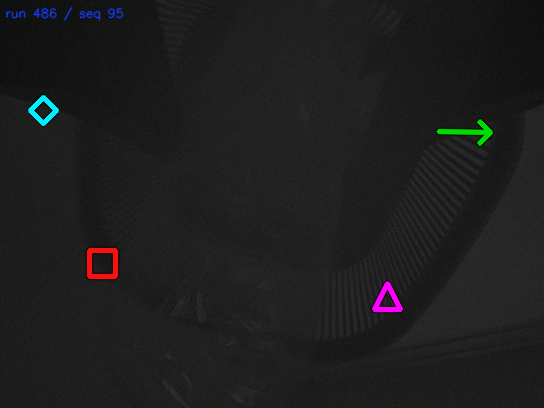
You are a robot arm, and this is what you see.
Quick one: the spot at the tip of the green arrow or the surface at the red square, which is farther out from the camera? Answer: The surface at the red square.
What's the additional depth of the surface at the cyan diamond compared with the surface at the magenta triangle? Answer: 0.178 meters.
